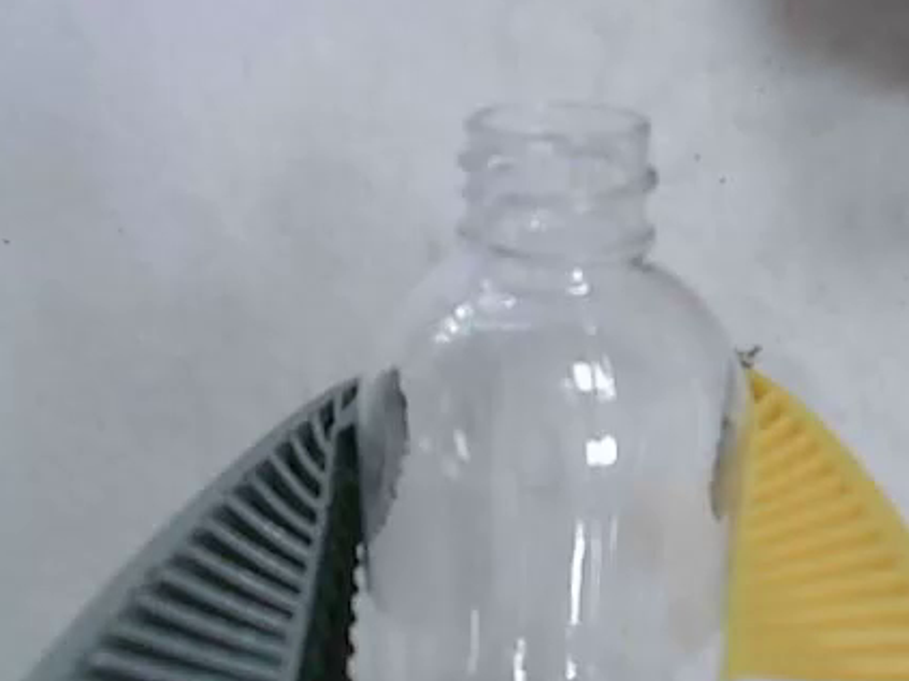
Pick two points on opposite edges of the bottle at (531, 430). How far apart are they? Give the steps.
Physical size ≈ 4.3 cm
Opposite edges: (359, 426), (726, 435)
Apparent size = sqrt((726 - 359)^2 + (435 - 426)^2) = 367 px
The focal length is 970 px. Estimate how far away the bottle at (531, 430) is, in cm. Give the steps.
Distance from the camera = focal length * physical size / apparent size = 970 * 4.3 / 367 = 11.4 cm
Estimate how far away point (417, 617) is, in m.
0.11
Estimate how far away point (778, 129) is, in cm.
18.0
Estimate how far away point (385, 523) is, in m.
0.11
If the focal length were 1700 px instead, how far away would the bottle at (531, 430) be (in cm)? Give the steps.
Distance from the camera = focal length * physical size / apparent size = 1700 * 4.3 / 367 = 19.9 cm
